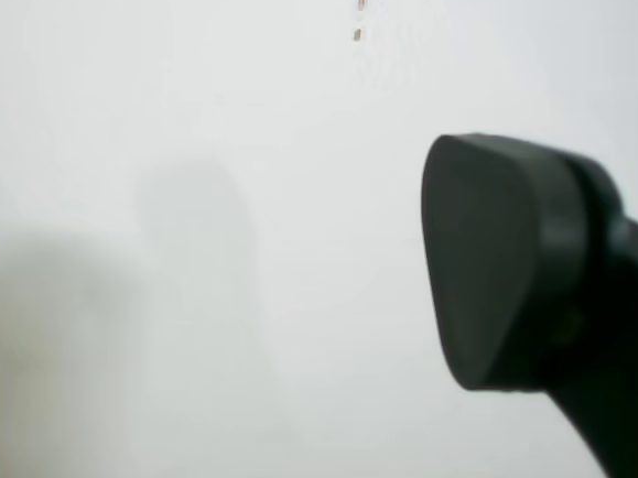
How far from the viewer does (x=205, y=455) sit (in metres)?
0.171

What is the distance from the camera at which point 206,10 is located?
205 mm

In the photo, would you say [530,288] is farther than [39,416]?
No

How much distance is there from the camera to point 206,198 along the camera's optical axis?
189 mm

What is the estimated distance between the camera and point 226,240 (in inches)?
7.32

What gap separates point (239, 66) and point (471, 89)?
0.076 m

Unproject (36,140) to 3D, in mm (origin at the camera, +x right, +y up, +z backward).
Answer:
(-96, 34, -191)

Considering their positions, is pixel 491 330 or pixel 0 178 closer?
pixel 491 330

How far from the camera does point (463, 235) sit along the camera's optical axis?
90 millimetres

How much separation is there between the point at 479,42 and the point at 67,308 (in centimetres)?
16.0

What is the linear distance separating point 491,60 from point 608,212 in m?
0.146

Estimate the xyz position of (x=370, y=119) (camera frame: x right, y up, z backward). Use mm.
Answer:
(16, 39, -198)

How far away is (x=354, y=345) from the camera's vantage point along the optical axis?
181 millimetres

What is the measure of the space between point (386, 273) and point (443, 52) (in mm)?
78

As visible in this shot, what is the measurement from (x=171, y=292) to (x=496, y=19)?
141 millimetres

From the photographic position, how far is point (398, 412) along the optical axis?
17.7 cm

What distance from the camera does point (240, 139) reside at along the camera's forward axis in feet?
0.637

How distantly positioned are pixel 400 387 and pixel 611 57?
0.128 meters

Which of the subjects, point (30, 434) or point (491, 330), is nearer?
point (491, 330)

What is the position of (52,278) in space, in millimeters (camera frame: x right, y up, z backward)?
(-85, -13, -181)

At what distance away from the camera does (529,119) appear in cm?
20.2
